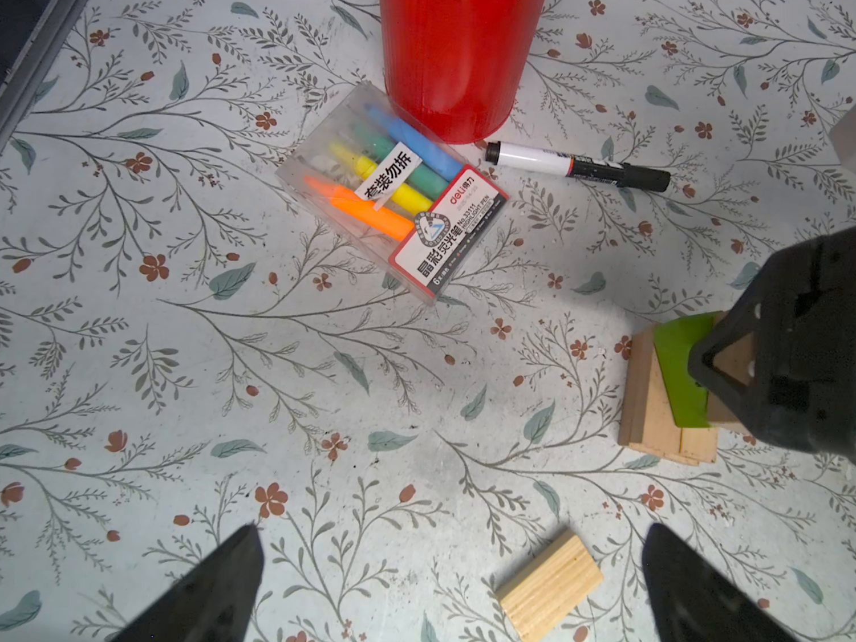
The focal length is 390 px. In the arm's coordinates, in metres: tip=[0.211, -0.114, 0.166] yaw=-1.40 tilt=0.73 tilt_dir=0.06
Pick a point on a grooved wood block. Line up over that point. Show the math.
Grooved wood block: pixel (559, 578)
Spot straight below the gripper: (422, 480)
Gap right in the picture ≈ 0.083 m
Gap up in the picture ≈ -0.052 m
Picture right, in the arm's axes = (cos(yaw), sin(yaw)) = (cos(-1.40), sin(-1.40)) = (0.170, -0.985)
Picture up, in the arm's axes = (-sin(yaw), cos(yaw)) = (0.985, 0.170)
Move = gap right × picture right + gap up × picture up = 0.083 × (0.170, -0.985) + (-0.052) × (0.985, 0.170) = (-0.037, -0.091) m
Goal = tip + move = (0.211, -0.114) + (-0.037, -0.091) = (0.174, -0.205) m
Distance to move = √((-0.037)² + (-0.091)²) = 0.098 m
Lined up already (within 0.02 m)? 0.098 ≥ 0.02, so no
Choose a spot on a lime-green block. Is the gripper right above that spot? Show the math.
Lime-green block: pixel (677, 333)
Spot straight below the gripper: (422, 480)
Gap right in the picture ≈ 0.154 m
Gap up in the picture ≈ 0.083 m
Picture right, in the arm's axes = (cos(yaw), sin(yaw)) = (cos(-1.40), sin(-1.40)) = (0.170, -0.985)
Picture up, in the arm's axes = (-sin(yaw), cos(yaw)) = (0.985, 0.170)
Move = gap right × picture right + gap up × picture up = 0.154 × (0.170, -0.985) + 0.083 × (0.985, 0.170) = (0.108, -0.138) m
Goal = tip + move = (0.211, -0.114) + (0.108, -0.138) = (0.319, -0.252) m
Distance to move = √(0.108² + (-0.138)²) = 0.175 m
Lined up (within 0.02 m)? 0.175 ≥ 0.02, so no
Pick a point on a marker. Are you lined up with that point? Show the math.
Marker: pixel (502, 153)
Spot straight below the gripper: (422, 480)
Gap right in the picture ≈ 0.056 m
Gap up in the picture ≈ 0.219 m
Picture right, in the arm's axes = (cos(yaw), sin(yaw)) = (cos(-1.40), sin(-1.40)) = (0.170, -0.985)
Picture up, in the arm's axes = (-sin(yaw), cos(yaw)) = (0.985, 0.170)
Move = gap right × picture right + gap up × picture up = 0.056 × (0.170, -0.985) + 0.219 × (0.985, 0.170) = (0.225, -0.018) m
Goal = tip + move = (0.211, -0.114) + (0.225, -0.018) = (0.436, -0.132) m
Distance to move = √(0.225² + (-0.018)²) = 0.226 m
Lined up (within 0.02 m)? 0.226 ≥ 0.02, so no
